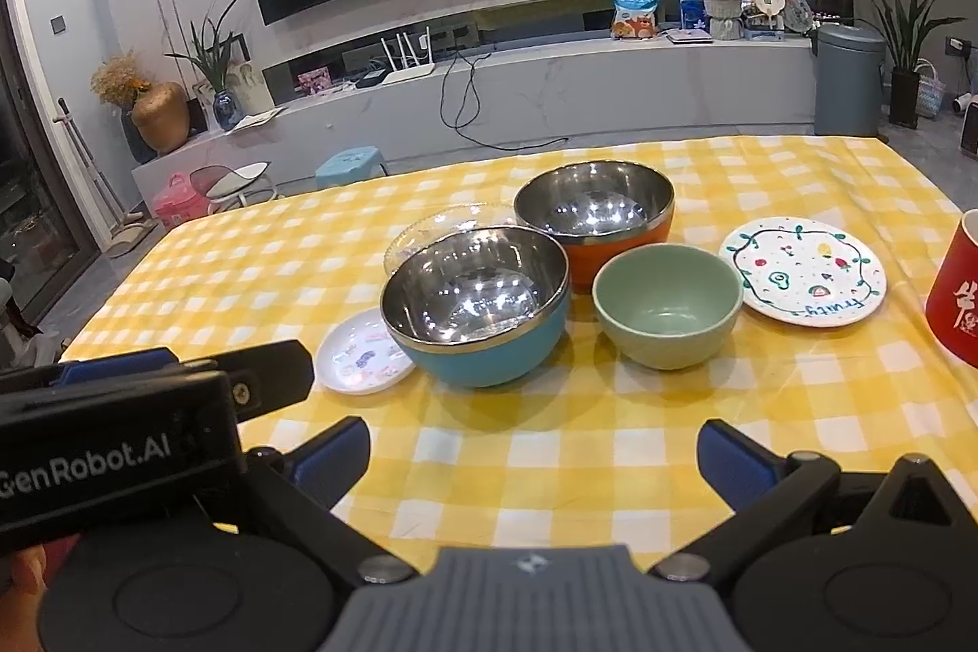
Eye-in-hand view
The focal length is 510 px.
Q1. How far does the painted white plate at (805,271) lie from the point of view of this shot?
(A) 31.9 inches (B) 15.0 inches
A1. B

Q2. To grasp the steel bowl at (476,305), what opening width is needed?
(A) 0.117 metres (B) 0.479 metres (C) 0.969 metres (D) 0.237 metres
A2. A

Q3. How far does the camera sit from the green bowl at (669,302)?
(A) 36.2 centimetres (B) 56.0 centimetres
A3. A

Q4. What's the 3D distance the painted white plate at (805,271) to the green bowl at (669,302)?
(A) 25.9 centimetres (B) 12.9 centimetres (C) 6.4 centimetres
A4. B

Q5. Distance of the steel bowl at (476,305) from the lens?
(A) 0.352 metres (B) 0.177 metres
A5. A

